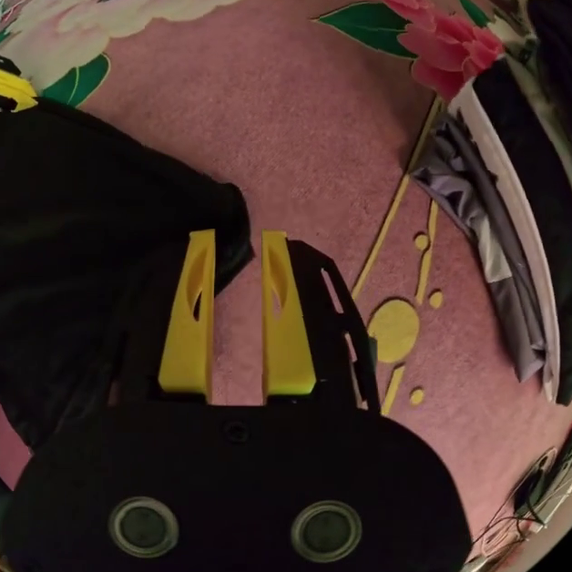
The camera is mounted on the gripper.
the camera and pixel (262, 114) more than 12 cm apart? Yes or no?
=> Yes.
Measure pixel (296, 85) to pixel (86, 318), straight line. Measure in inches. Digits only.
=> 13.9
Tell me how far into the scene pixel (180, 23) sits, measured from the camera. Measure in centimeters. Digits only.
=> 23.1
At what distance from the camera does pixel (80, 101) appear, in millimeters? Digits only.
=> 202
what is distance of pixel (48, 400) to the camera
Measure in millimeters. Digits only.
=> 175
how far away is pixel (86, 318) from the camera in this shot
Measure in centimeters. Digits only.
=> 19.5
